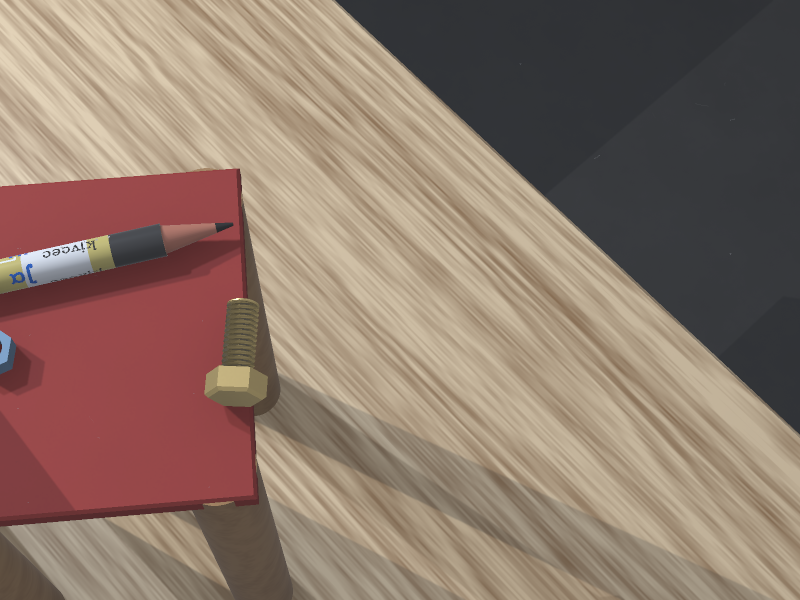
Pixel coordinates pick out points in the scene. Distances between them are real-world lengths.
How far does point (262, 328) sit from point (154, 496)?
0.440ft

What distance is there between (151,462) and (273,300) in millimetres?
221

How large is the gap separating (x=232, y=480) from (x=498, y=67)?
108.8 cm

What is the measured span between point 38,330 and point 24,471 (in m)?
0.044

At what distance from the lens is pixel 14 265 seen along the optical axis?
1.427 ft

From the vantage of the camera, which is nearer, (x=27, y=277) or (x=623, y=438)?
(x=27, y=277)

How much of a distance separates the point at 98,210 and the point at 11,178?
0.223 m

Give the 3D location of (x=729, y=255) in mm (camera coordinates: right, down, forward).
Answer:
(313, -42, 1382)

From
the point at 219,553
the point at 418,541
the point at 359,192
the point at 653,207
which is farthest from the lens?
the point at 653,207

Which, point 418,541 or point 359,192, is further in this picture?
point 359,192

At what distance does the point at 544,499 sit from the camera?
60.4cm

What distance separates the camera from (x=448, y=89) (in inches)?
57.07

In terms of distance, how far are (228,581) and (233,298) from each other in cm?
13.4

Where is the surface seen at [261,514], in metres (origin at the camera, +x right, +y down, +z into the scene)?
(-0.043, 0.067, 0.453)

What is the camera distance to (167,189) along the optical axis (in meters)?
0.457

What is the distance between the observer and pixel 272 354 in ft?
1.897

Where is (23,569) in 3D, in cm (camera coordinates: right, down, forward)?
(-13.3, 9.5, 51.4)

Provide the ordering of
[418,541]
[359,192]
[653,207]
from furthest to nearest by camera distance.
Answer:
[653,207] > [359,192] > [418,541]

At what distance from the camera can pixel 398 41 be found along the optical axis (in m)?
1.471

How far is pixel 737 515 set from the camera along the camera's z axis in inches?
23.69

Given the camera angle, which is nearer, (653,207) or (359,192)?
(359,192)

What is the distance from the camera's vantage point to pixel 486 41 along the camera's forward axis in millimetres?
1472

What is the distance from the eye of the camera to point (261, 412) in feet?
2.015
